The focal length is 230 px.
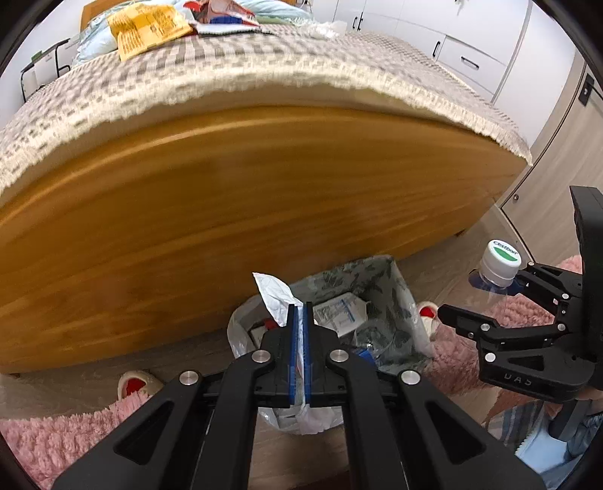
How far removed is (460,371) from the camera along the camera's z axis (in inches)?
11.56

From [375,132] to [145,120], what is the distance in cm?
15.5

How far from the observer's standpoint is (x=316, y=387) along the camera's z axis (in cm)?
6.9

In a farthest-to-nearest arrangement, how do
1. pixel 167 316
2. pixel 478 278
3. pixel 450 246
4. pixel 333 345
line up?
pixel 450 246 → pixel 167 316 → pixel 478 278 → pixel 333 345

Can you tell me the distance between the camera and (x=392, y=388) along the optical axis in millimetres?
68

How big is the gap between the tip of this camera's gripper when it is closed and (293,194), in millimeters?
92

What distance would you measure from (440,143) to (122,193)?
27.7 cm

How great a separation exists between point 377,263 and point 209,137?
33.8cm

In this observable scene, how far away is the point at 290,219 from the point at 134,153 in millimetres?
136

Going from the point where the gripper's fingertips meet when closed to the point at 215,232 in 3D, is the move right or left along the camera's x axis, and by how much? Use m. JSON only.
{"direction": "left", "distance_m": 0.063}

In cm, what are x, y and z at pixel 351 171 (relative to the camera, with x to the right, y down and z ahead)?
(4.3, -6.7, 17.9)

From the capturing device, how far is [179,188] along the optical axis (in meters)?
0.12

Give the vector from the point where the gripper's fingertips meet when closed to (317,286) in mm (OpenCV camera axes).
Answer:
(30, 14, 216)

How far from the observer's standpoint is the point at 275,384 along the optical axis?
0.07 m

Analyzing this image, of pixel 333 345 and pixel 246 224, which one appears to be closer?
pixel 333 345

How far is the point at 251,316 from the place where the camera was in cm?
32.0

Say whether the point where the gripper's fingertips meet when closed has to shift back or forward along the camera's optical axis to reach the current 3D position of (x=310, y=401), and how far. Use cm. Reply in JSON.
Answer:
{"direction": "back", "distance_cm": 6.3}

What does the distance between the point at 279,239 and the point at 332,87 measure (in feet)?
0.47

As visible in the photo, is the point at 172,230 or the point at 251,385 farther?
the point at 172,230

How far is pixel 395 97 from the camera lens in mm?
130

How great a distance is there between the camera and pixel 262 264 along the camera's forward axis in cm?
24.7

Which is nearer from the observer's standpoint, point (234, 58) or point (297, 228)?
point (234, 58)

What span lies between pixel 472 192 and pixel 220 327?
0.55m

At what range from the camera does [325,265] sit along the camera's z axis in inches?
12.70

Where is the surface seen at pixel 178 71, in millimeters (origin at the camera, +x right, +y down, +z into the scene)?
(-69, -104, 89)

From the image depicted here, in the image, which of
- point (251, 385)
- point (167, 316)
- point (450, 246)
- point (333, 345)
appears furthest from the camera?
point (450, 246)

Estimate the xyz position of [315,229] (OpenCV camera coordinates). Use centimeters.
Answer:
(1.7, -2.4, 23.1)
